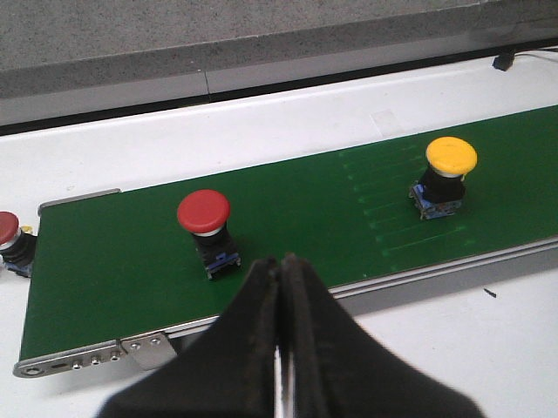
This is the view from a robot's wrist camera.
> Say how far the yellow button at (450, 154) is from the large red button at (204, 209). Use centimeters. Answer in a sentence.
Going straight from the yellow button at (450, 154) to the large red button at (204, 209) covers 19.2 cm.
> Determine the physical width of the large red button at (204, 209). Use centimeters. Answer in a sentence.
Side to side, the width of the large red button at (204, 209) is about 3.6 cm.
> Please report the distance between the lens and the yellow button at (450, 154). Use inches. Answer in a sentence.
The yellow button at (450, 154) lies at roughly 13.1 in from the camera.
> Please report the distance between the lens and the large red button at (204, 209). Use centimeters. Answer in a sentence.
The depth of the large red button at (204, 209) is 31.0 cm.
